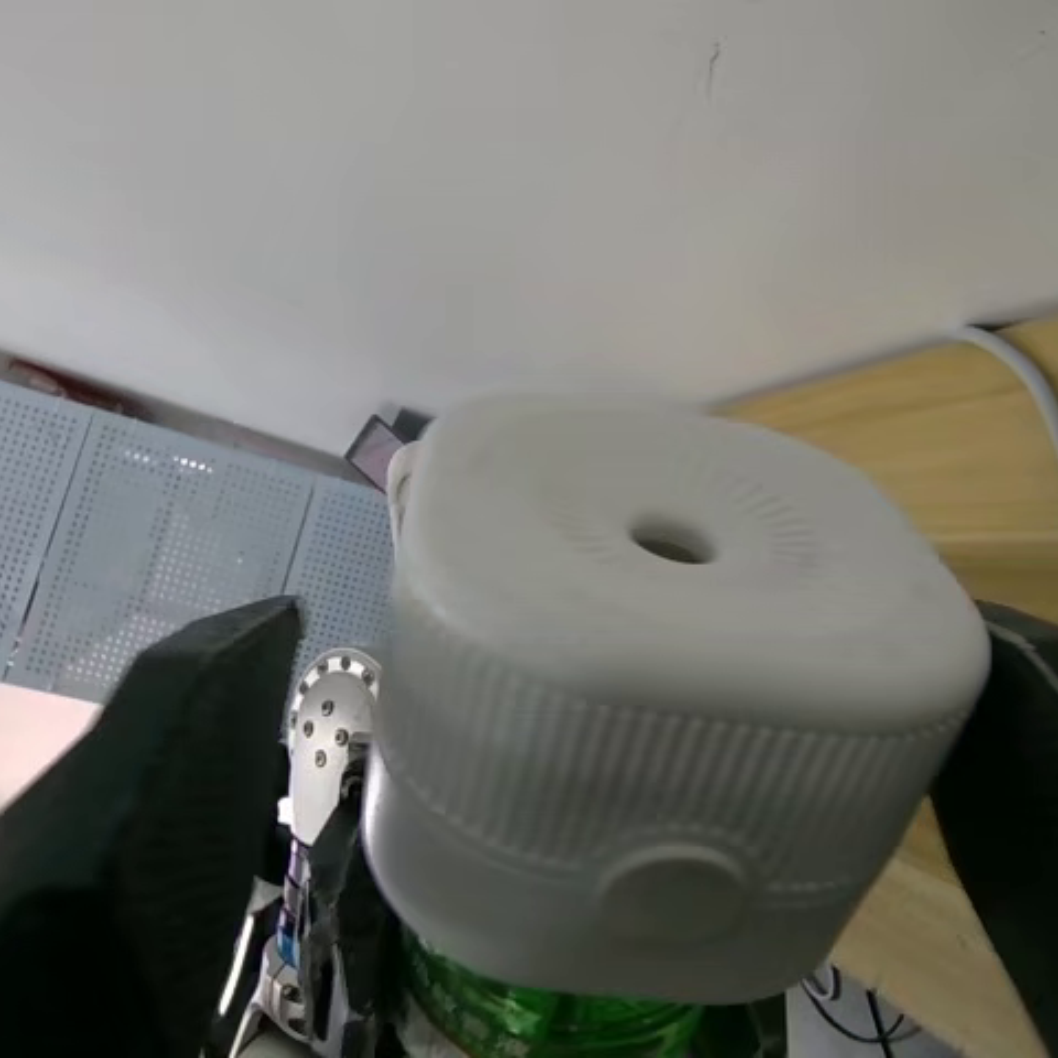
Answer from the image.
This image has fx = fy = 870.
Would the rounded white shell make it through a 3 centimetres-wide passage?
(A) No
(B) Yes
A
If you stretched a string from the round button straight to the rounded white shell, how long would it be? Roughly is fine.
2 centimetres
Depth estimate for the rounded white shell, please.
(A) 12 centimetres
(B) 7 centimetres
B
